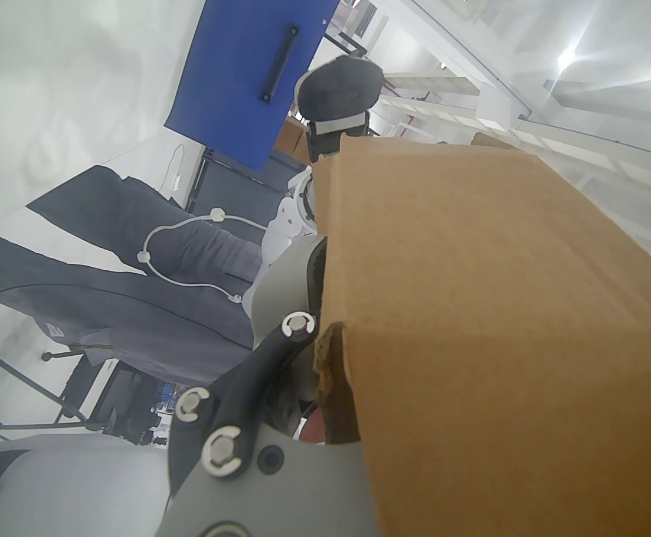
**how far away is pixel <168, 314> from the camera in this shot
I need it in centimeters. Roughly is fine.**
69 centimeters

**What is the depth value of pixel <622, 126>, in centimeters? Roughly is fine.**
363 centimeters

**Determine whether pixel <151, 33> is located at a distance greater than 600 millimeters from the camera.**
no

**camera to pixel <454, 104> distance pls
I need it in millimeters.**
6118 millimeters

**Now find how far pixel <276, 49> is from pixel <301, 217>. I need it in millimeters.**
349 millimeters

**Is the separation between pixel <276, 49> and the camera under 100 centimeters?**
yes

